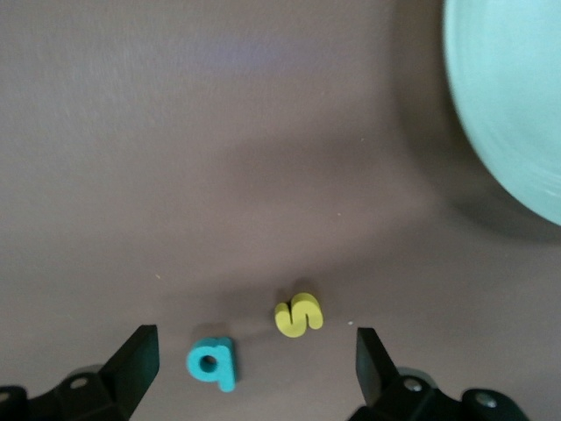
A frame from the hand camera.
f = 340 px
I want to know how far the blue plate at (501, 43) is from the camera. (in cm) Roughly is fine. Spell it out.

fifteen centimetres

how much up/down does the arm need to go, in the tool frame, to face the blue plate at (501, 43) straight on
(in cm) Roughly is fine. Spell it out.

up by thirteen centimetres

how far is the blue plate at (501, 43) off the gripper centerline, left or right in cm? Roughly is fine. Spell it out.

right by eleven centimetres

